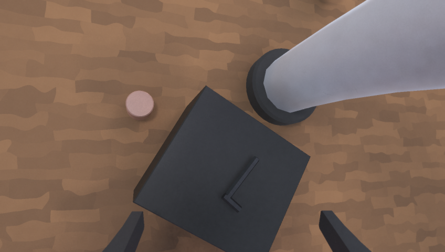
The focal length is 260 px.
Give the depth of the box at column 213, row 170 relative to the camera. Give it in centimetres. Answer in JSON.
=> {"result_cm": 19.1}
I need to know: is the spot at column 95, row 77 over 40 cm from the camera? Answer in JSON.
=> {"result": false}
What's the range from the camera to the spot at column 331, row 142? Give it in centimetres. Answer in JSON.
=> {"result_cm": 32.9}
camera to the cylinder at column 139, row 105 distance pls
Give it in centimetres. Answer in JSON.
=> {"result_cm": 23.9}
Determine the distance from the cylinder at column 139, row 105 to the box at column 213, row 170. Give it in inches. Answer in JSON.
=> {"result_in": 3.9}
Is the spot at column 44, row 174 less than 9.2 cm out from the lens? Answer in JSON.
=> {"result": false}
